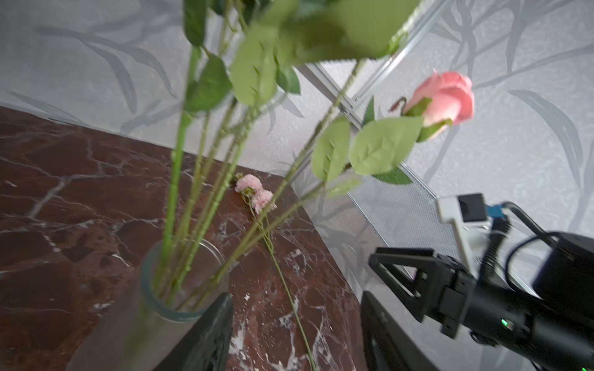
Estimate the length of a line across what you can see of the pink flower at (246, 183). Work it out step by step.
Real size ≈ 7.1 cm
Edges: (235, 184), (260, 182)
Size in the image = √((260 − 235)² + (184 − 182)²) = 25 px
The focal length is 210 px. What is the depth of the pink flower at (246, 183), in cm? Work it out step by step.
Depth = focal length × real size / size in the image = 210 × 7.1 / 25 = 59.6 cm
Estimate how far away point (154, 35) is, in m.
0.41
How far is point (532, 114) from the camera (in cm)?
53.4
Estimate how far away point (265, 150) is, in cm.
78.2
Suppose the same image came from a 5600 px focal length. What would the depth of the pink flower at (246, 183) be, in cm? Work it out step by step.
Depth = focal length × real size / size in the image = 5600 × 7.1 / 25 = 1590.4 cm
